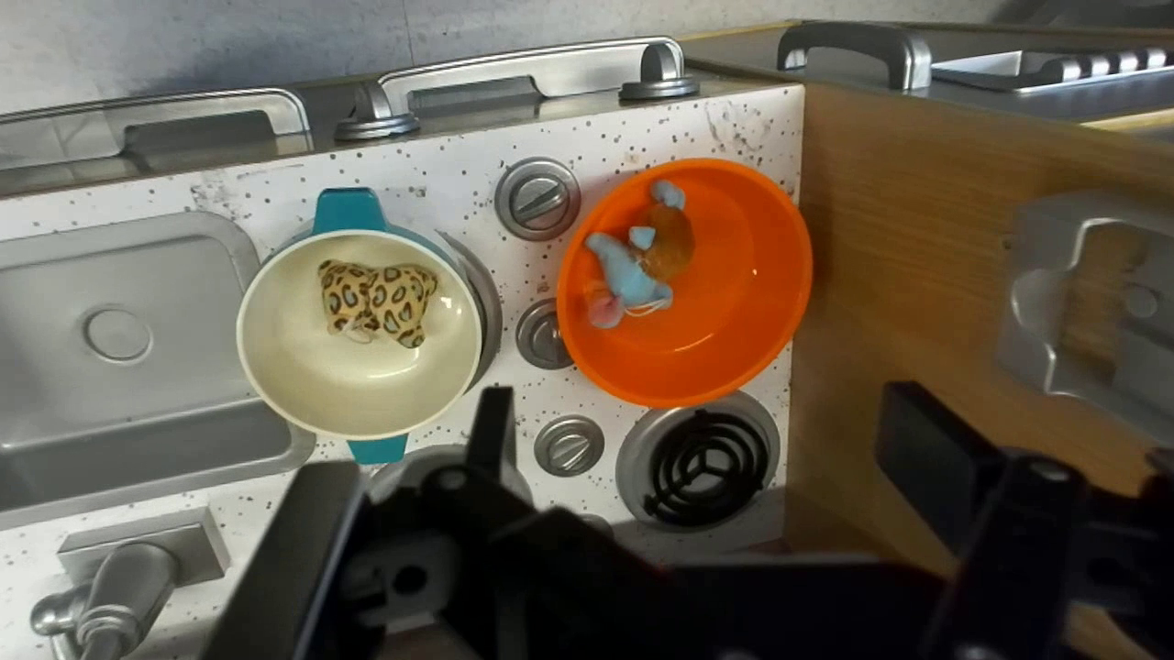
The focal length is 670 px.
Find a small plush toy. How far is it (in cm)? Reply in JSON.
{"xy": [628, 276], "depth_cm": 42.4}
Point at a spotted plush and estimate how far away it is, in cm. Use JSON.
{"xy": [381, 298], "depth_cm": 41.2}
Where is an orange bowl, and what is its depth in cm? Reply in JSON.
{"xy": [743, 293], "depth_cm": 45.3}
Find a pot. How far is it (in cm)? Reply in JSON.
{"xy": [367, 395], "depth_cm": 42.3}
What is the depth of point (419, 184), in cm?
41.4
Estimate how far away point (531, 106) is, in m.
0.453
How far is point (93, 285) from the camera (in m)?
0.420
